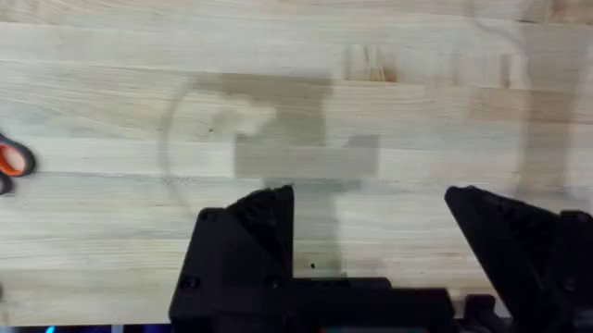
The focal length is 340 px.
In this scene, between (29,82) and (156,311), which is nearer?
(29,82)

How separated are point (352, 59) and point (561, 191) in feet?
1.239

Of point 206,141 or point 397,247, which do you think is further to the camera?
point 397,247

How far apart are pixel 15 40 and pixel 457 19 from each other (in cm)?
56.4

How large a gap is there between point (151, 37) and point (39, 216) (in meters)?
0.283

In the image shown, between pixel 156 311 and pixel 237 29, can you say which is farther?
pixel 156 311

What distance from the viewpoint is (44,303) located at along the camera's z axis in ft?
1.550

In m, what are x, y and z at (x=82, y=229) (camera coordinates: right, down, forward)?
(-0.288, 0.082, 0.460)

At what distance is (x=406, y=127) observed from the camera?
474mm

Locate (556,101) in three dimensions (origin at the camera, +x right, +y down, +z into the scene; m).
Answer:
(0.378, -0.099, 0.486)

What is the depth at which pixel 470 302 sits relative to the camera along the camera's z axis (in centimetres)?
52.7

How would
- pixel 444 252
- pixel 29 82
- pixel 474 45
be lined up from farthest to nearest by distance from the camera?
pixel 444 252 → pixel 474 45 → pixel 29 82

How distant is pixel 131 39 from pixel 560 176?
63.4 centimetres

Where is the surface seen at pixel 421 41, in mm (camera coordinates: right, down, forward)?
(171, -174, 454)

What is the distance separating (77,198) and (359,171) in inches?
15.17

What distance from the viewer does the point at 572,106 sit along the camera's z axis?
1.604 feet

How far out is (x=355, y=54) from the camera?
1.476ft

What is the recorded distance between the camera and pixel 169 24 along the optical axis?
42.4cm

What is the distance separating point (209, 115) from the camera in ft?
1.470

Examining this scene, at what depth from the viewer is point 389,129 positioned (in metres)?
0.472

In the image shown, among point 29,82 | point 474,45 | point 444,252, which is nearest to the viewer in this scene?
point 29,82

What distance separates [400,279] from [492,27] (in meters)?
0.382

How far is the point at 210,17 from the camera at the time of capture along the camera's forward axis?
427mm
